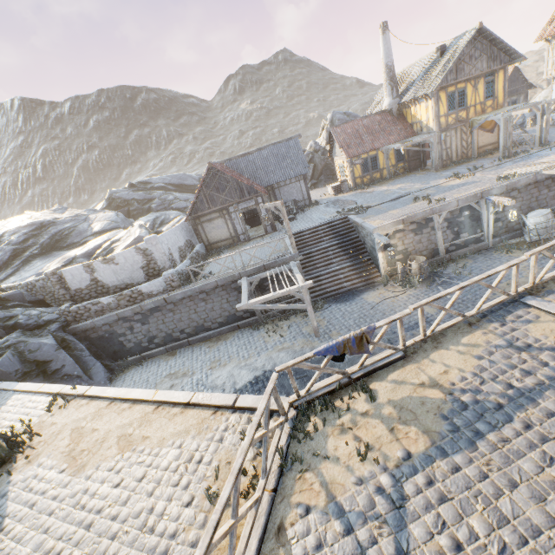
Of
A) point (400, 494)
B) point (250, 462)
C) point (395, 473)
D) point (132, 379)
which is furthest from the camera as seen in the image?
point (132, 379)

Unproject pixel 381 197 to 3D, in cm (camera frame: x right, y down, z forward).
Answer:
(788, -610, 2111)

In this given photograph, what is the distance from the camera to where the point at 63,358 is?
14617 millimetres

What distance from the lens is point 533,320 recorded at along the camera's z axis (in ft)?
22.0

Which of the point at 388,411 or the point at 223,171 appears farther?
the point at 223,171

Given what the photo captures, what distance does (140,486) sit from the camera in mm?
5910

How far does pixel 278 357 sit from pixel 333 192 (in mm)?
19187

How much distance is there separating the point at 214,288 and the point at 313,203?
47.2 ft

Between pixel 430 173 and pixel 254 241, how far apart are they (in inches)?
629

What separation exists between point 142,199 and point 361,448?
3654 centimetres

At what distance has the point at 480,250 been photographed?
16391 mm

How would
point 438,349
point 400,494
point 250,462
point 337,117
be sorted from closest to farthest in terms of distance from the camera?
1. point 400,494
2. point 250,462
3. point 438,349
4. point 337,117

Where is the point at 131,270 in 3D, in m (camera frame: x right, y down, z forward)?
(-8.61, -0.38, 16.36)

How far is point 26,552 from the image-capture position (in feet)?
17.7

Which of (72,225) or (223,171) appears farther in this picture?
(72,225)

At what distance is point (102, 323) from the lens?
53.3ft

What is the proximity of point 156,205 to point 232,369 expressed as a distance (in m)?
26.9

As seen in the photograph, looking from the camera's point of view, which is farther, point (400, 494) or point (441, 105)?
point (441, 105)

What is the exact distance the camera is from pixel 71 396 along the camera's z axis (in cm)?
969

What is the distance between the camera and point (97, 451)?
713 centimetres

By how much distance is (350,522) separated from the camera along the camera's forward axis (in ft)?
14.2

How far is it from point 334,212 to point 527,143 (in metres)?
16.8

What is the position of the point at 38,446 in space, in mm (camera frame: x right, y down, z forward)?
(-6851, 4836, 7957)
